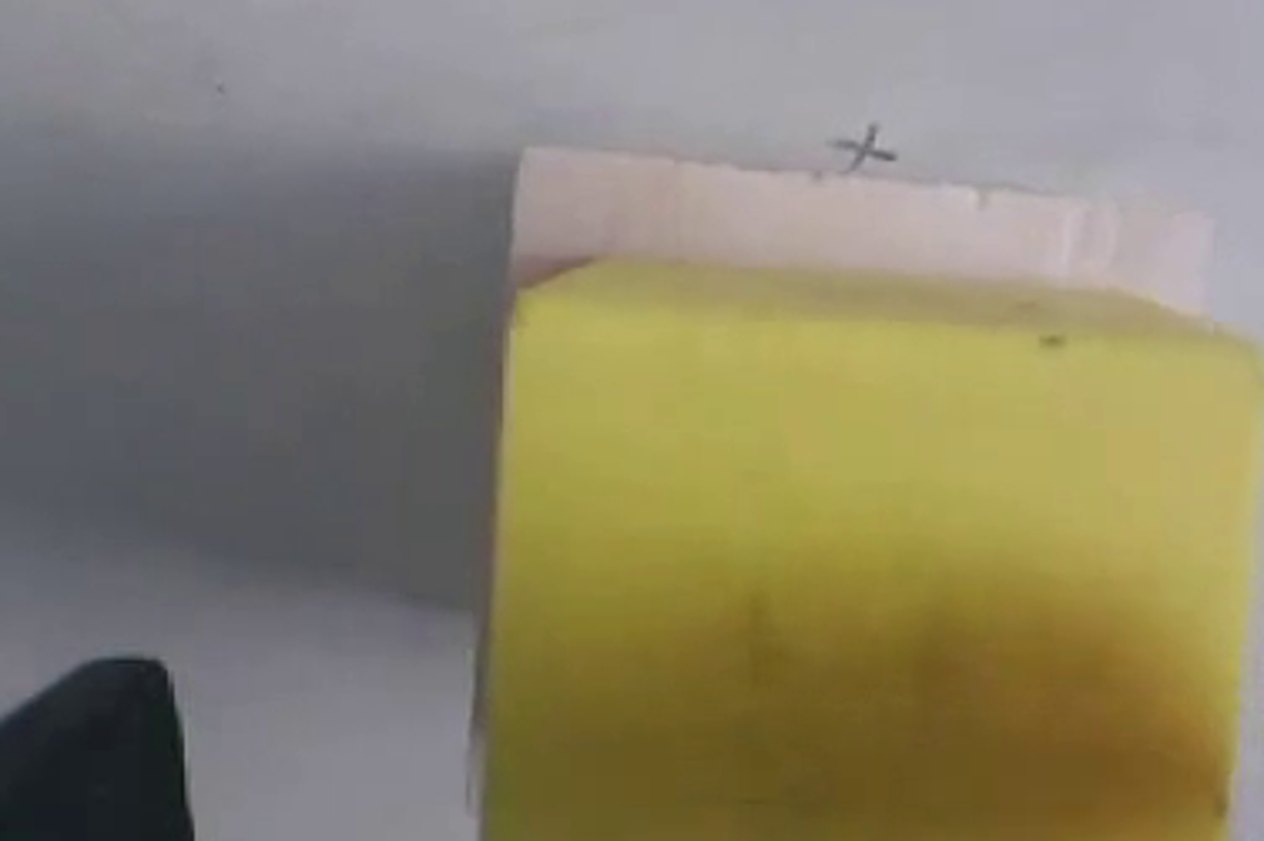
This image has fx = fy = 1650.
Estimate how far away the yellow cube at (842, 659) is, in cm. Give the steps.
Physical size: about 5.8 cm
Edge pixels: (492, 629), (1237, 694)
Size in the image = sqrt((1237 - 492)^2 + (694 - 629)^2) = 748 px
Distance from the camera = focal length * physical size / size in the image = 1650 * 5.8 / 748 = 12.8 cm
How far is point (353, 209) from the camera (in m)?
0.27
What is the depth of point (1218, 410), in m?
0.13
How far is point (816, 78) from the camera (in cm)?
26.4
